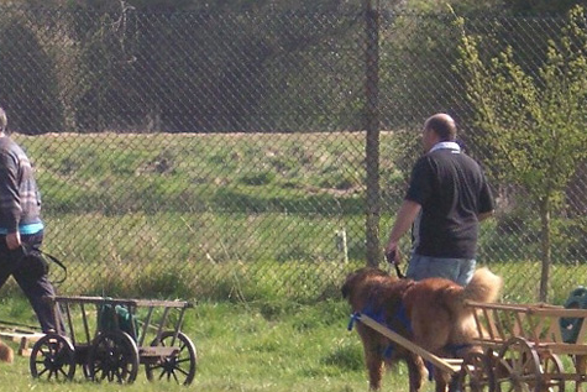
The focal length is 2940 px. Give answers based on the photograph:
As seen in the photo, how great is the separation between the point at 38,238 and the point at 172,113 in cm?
801

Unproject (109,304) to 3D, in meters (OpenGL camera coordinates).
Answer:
(-1.16, -0.68, -18.51)

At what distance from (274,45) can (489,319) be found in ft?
37.4

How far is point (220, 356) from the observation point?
2166 cm

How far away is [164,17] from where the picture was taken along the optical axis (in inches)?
975

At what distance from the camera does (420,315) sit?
58.6 ft

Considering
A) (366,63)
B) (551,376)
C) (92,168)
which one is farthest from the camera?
(92,168)

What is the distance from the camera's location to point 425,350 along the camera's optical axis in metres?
17.8

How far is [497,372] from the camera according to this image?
17.3 m

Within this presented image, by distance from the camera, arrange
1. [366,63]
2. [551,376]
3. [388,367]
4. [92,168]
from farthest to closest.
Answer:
[92,168]
[366,63]
[388,367]
[551,376]

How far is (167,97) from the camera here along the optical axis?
95.6 ft

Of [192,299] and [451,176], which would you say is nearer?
[451,176]

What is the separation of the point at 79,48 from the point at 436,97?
487cm

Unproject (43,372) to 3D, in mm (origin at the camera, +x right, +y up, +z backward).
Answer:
(-1619, -1146, -19075)

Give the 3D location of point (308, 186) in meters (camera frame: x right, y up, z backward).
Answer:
(0.16, 0.10, -31.19)

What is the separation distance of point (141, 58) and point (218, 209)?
1.67 m

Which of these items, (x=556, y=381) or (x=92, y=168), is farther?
(x=92, y=168)

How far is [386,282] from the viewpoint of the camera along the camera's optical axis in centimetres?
1849

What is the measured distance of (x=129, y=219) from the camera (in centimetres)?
2642

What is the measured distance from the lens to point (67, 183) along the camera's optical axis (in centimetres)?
3209

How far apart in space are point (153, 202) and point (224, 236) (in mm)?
1728

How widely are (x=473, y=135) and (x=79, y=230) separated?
3.63 meters

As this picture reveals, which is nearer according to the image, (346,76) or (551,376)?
(551,376)
